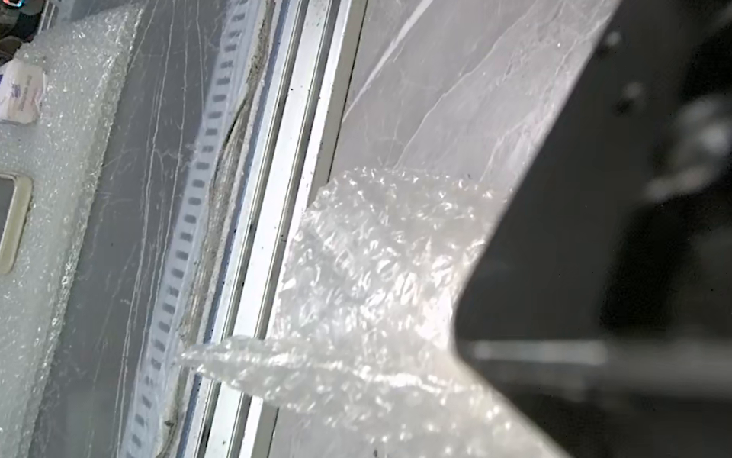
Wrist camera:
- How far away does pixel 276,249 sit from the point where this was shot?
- 28 cm or so.
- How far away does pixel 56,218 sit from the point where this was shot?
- 48 cm or so.
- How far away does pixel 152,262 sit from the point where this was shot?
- 36 cm or so.
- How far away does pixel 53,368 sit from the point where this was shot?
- 44 cm or so.
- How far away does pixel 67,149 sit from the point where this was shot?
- 49 cm or so.
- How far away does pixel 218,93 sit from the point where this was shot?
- 35 cm or so.
